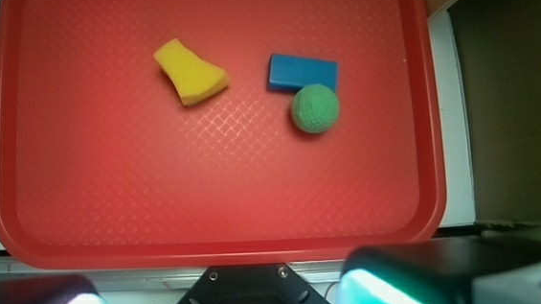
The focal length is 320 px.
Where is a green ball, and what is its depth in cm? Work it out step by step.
Position in the image: (314, 110)
Endpoints: (291, 108), (339, 108)
Apparent span = 339 - 291 = 48 px
Real span: about 3.9 cm
Depth = focal length * real span / apparent span = 320 * 3.9 / 48 = 26.0 cm
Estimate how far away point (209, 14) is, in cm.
29.3
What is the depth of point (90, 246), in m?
0.275
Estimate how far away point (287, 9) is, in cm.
29.6
